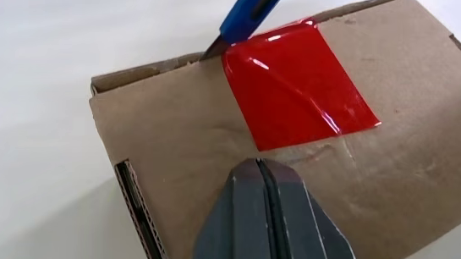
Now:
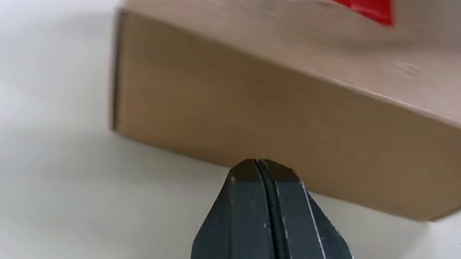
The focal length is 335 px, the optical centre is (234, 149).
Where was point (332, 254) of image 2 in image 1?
on the gripper
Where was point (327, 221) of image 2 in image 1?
on the gripper
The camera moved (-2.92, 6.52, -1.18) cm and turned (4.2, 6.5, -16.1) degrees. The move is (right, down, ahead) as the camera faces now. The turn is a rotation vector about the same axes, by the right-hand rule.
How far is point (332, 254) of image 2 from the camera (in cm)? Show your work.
Same point in image 1: it moves with the camera, so can't triangulate
Estimated depth: about 6.0 cm
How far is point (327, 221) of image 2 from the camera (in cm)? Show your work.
Same point in image 1: it moves with the camera, so can't triangulate
Estimated depth: about 6.7 cm
